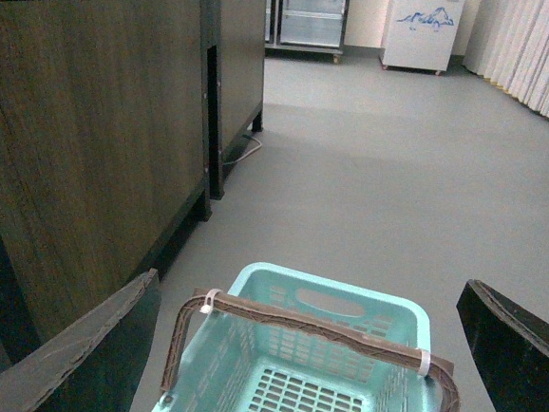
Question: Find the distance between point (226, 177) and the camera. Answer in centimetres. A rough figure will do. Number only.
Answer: 121

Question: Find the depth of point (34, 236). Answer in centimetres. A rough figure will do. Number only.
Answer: 44

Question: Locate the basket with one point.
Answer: (227, 352)

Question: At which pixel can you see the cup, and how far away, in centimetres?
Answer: No cup in this image.

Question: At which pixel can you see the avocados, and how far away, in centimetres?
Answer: Can't see any avocados.

